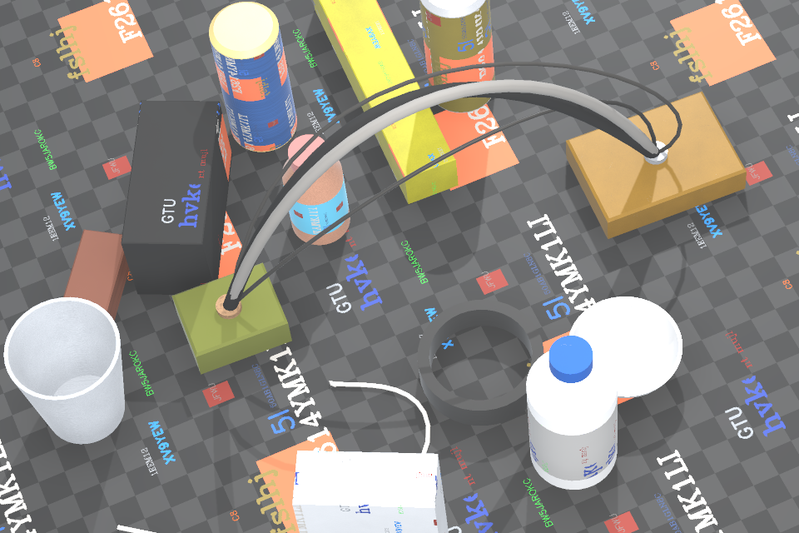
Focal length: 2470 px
From the bottle near (318, 198), how far is the block near (99, 271)?
A: 0.6 ft
B: 0.3 ft
A
Tell me the distance from the viewpoint to the block near (99, 271).
A: 1.9 ft
B: 11.0 ft
C: 3.5 ft
D: 6.2 ft
D
Depth to the bottle near (318, 198), please.
A: 4.2 ft
B: 2.8 ft
C: 6.1 ft
C
What's the camera's distance to the box near (176, 196)?
A: 12.2 ft
B: 1.5 ft
C: 6.1 ft
D: 3.0 ft
C
Could you estimate how far the point at (663, 266) is from the camera?
A: 6.2 ft
B: 8.8 ft
C: 4.3 ft
A
From the box near (176, 196), how far is the point at (478, 318)?
A: 0.8 ft
B: 0.6 ft
A
